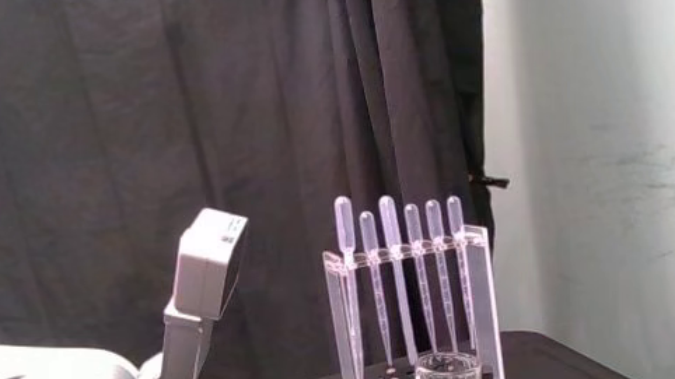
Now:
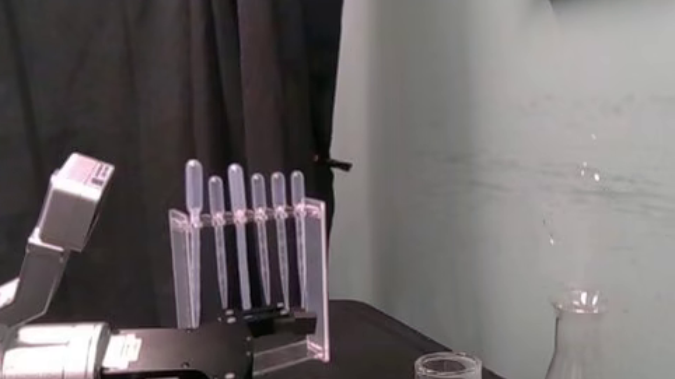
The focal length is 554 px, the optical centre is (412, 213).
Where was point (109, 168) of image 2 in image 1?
[242, 221]
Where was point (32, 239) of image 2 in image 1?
[169, 310]
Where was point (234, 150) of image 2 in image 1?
[387, 180]
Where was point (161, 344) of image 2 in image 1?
out of view
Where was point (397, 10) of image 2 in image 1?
[541, 8]
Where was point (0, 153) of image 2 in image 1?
[183, 206]
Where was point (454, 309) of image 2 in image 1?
[643, 333]
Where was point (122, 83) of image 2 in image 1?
[279, 127]
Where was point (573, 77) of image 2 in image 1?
out of view
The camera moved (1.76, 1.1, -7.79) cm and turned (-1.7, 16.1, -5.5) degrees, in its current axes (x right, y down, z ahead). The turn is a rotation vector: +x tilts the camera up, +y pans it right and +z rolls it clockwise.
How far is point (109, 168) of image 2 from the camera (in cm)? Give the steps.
Match in image 1: (242, 221)
Lens distortion: small
With the camera's turn undone = (242, 221) rotated by (1.7, -16.1, 5.5) degrees = (51, 178)
Parallax in x = 51 - 109 = -58 px
Pixels from centre = 51 - 412 = -361 px
Depth = (focal length × move right - pixels from centre × move ahead) / parallax = (554 × 1.76 - (-361) × (-7.79)) / (-58) = (975.04 - 2812.19) / (-58) = -1837.15 / (-58) = 31.7 cm
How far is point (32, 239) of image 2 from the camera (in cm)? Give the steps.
Match in image 1: (169, 310)
Lens distortion: small
With the camera's turn undone = (169, 310) rotated by (1.7, -16.1, 5.5) degrees = (-57, 274)
Parallax in x = -57 - 32 = -89 px
Pixels from centre = -57 - 412 = -469 px
Depth = (focal length × move right - pixels from centre × move ahead) / parallax = (554 × 1.76 - (-469) × (-7.79)) / (-89) = (975.04 - 3653.51) / (-89) = -2678.47 / (-89) = 30.1 cm
